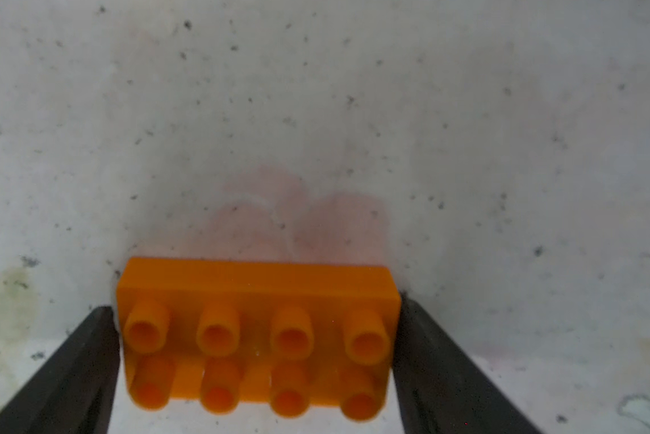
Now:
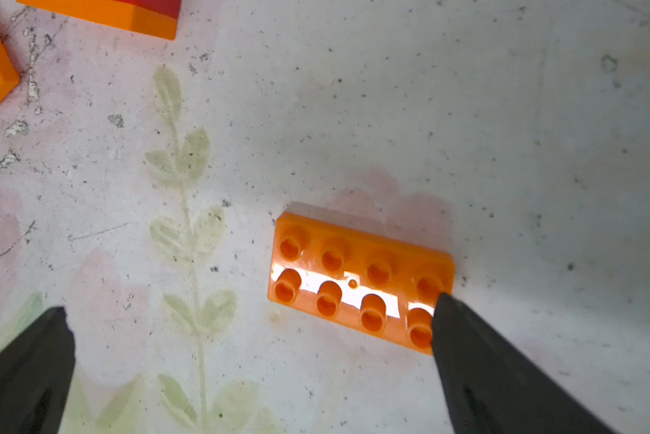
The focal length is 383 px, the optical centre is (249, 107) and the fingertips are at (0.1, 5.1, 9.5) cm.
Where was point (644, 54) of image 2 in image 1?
out of view
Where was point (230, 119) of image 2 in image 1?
out of view
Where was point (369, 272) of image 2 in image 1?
[278, 339]
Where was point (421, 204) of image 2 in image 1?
[343, 208]
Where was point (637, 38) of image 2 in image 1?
out of view
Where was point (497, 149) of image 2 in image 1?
[451, 110]
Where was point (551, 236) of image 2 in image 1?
[518, 218]
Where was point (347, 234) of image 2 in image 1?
[238, 281]
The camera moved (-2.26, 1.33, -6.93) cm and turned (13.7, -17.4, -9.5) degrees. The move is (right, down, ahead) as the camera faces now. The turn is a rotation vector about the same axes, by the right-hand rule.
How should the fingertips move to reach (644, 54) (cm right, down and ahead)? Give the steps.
In image 1: out of view, so can't triangulate
Estimated depth: about 11.6 cm
Right of the camera = (x - centre x) * depth / focal length = (644 - 249) * 11.6 / 383 = 12.0 cm
Down from the camera = (y - centre y) * depth / focal length = (54 - 107) * 11.6 / 383 = -1.6 cm
From the fingertips = (right, down, depth) - fingertips = (12.0, -1.6, 11.6) - (0.1, 5.1, 9.5) = (11.9, -6.7, 2.1) cm
Would closing now pinch that exact spot? no
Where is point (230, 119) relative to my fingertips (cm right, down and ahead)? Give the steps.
In image 1: out of view, so can't triangulate
Estimated depth: about 16.7 cm
Right of the camera = (x - centre x) * depth / focal length = (230 - 249) * 16.7 / 383 = -0.8 cm
Down from the camera = (y - centre y) * depth / focal length = (119 - 107) * 16.7 / 383 = 0.5 cm
From the fingertips = (right, down, depth) - fingertips = (-0.8, 0.5, 16.7) - (0.1, 5.1, 9.5) = (-0.9, -4.6, 7.2) cm
Would closing now pinch that exact spot? no
